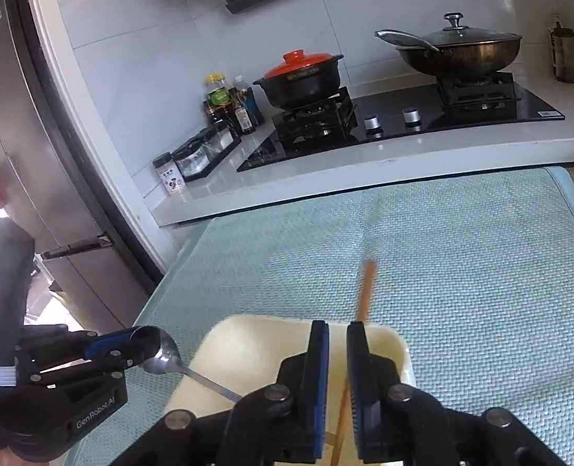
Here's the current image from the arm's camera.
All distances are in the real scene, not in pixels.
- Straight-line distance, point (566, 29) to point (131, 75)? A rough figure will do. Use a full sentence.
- The direct distance between point (566, 29) and point (131, 75) works out to 1265 millimeters.
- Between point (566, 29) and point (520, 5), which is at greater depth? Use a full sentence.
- Between point (566, 29) and point (520, 5), the greater distance from the camera belongs to point (520, 5).
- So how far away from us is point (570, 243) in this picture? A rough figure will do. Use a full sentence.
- From where the picture was taken, point (570, 243) is about 295 millimeters away.
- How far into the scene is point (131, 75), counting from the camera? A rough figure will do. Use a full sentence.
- The picture puts point (131, 75) at a depth of 759 millimeters.
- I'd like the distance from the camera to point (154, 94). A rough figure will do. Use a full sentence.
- Along the camera's viewing axis, point (154, 94) is 844 millimeters out.
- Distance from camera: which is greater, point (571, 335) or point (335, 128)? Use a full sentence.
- As for point (571, 335) and point (335, 128), the farther away is point (335, 128).
